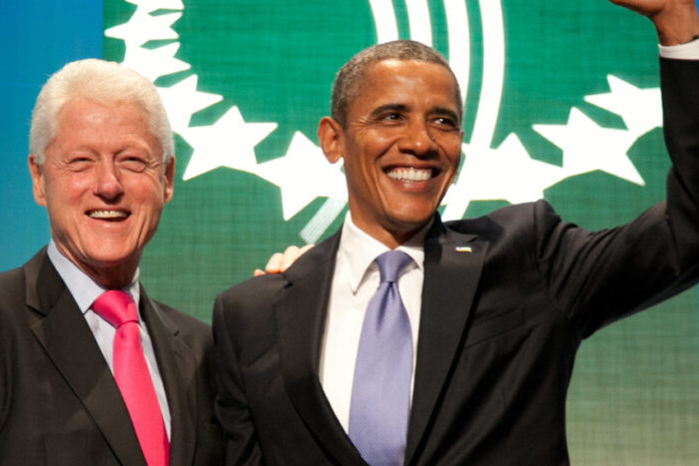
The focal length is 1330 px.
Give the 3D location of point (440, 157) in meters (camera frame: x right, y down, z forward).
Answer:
(0.14, -0.12, 2.09)

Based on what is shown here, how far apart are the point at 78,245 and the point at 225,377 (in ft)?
1.03

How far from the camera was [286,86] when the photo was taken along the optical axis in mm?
3442

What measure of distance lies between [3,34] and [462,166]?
123cm

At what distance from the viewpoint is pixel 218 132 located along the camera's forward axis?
3.41m

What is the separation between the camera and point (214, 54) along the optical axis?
3.45 meters

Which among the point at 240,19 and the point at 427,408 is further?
the point at 240,19

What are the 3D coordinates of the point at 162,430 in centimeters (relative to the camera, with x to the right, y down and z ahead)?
(-29, 30, 205)

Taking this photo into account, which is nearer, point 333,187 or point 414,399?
point 414,399

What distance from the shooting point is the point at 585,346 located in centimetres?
334

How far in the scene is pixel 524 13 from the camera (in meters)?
3.49

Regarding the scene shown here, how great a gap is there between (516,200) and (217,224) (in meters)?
0.76

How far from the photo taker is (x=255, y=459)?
2083mm

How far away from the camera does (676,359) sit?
3.36m

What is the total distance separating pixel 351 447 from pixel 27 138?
185 centimetres

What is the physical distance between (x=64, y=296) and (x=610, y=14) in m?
1.95

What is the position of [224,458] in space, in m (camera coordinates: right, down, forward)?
(-0.20, 0.36, 2.13)

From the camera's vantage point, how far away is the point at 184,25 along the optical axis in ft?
11.3

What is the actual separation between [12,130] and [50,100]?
1.29 m

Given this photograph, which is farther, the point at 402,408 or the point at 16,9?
the point at 16,9

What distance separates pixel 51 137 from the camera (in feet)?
7.10
